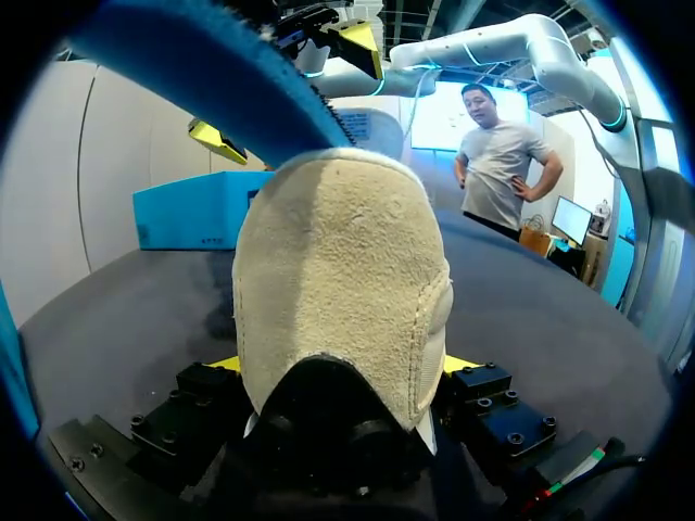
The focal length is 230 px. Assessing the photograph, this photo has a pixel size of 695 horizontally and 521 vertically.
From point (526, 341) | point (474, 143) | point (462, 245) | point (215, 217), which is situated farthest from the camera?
point (474, 143)

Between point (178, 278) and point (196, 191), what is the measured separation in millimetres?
170

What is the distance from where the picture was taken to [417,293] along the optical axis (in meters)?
0.062

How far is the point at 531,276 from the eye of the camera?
27.9 centimetres

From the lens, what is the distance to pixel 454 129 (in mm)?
1481

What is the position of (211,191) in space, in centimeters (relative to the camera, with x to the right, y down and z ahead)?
(-23.0, -12.7, 33.1)

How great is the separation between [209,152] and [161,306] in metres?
2.441

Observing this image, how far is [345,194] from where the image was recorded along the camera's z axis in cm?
6.0

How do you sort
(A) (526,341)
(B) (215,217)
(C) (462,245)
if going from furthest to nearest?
(C) (462,245), (B) (215,217), (A) (526,341)

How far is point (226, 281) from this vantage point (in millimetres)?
260

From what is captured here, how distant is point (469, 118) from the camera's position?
1373mm

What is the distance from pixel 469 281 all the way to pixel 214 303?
11.92 inches

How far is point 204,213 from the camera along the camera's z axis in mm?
348

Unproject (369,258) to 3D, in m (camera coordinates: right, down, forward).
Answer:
(0.006, -0.002, 0.060)

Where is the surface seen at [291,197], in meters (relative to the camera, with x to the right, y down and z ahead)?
(-0.015, -0.020, 0.063)

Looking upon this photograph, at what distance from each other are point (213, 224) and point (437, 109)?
1.970 m

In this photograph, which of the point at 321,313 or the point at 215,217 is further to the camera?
the point at 215,217

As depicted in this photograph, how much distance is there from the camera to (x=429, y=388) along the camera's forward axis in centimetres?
6.3

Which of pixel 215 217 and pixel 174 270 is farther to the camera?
pixel 215 217

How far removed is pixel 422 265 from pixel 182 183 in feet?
1.447

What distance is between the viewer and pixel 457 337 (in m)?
0.168

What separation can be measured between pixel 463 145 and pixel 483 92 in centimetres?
36.9

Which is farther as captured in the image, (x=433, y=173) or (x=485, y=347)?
(x=433, y=173)
